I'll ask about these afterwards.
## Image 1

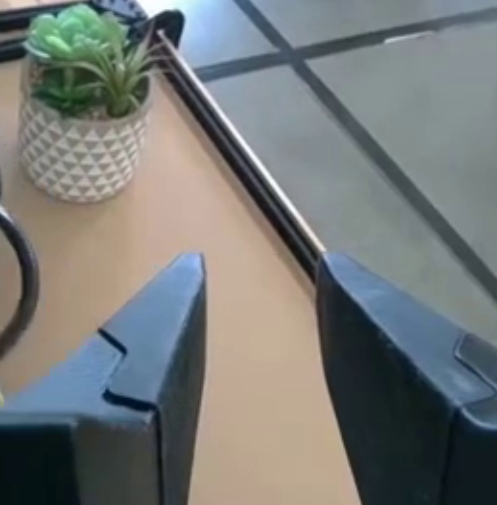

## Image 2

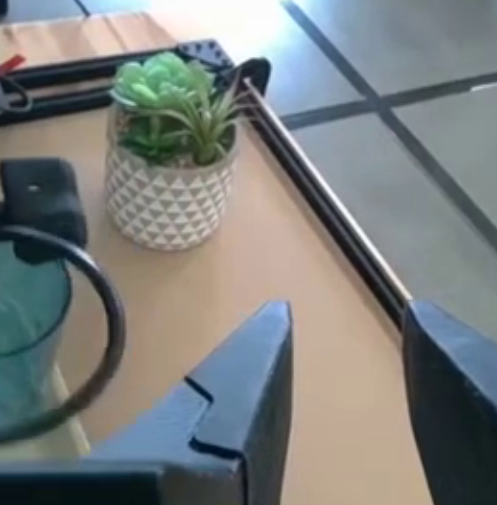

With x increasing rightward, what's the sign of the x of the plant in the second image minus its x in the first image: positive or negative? Positive.
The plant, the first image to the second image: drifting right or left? Right.
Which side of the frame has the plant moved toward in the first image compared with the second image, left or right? Left.
